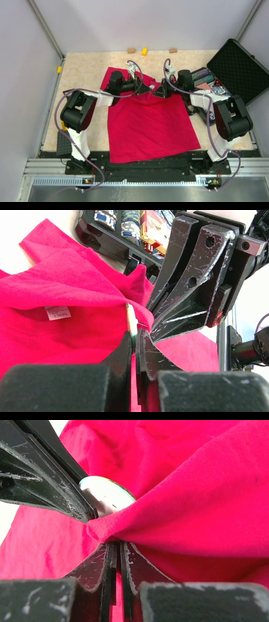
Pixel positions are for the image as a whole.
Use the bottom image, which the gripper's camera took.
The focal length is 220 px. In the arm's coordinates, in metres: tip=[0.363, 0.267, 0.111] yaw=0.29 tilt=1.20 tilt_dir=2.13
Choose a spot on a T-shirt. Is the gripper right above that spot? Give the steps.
T-shirt: at (223, 485)
Going straight down, the gripper lands at: (118, 536)
Gap right in the picture ≈ 0.068 m
Gap up in the picture ≈ 0.028 m
Picture right, in the arm's axes = (cos(yaw), sin(yaw)) = (cos(0.29), sin(0.29)) = (0.958, 0.286)
Picture up, in the arm's axes = (-sin(yaw), cos(yaw)) = (-0.286, 0.958)
Move = gap right × picture right + gap up × picture up = 0.068 × (0.958, 0.286) + 0.028 × (-0.286, 0.958) = (0.057, 0.046) m
New position = tip + move = (0.363, 0.267) + (0.057, 0.046) = (0.420, 0.313) m
Distance to move = √(0.057² + 0.046²) = 0.073 m
Lined up (within 0.02 m)? 0.073 ≥ 0.02, so no
